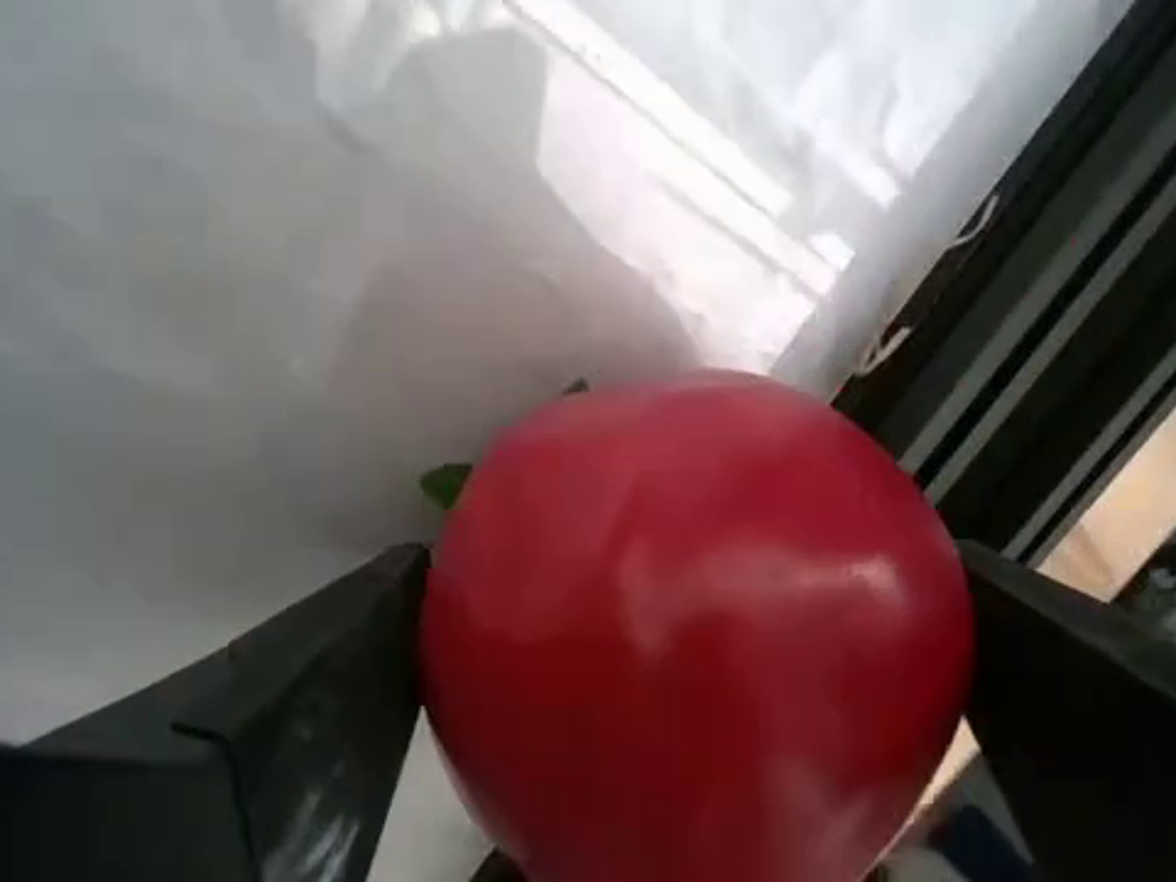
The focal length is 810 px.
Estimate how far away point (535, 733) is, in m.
0.078
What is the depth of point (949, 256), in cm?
14.6
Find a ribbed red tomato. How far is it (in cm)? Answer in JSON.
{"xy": [694, 638], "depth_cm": 7.4}
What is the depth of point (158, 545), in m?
0.102
